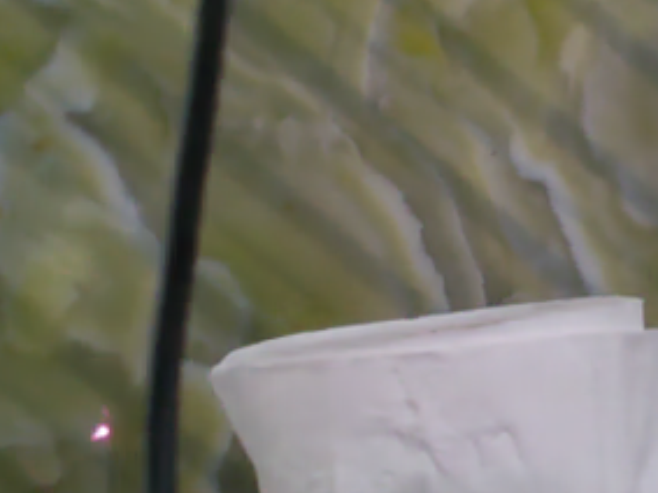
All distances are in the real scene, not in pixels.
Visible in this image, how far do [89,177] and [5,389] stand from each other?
0.07 metres

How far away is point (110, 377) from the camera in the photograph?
348 millimetres

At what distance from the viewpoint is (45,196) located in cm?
35.3

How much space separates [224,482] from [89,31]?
0.15 m

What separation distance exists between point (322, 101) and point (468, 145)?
52mm

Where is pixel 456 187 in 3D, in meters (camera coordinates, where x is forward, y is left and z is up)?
(0.356, -0.043, 0.020)

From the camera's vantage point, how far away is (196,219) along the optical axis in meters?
0.35

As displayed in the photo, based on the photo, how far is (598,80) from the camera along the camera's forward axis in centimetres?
36.0

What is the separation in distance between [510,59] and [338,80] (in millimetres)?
60

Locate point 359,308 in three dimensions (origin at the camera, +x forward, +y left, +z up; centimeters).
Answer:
(35.1, -1.0, -2.1)

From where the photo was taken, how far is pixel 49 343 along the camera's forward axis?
1.146ft

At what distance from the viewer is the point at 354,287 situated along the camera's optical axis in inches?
13.86

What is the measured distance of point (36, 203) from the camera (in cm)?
35.3

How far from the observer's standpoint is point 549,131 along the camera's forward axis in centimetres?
35.8

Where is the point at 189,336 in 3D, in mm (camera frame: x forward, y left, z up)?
(350, 44, -29)

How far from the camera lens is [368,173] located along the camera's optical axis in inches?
14.01

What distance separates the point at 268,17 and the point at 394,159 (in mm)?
64

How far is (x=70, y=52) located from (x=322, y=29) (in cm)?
8.1
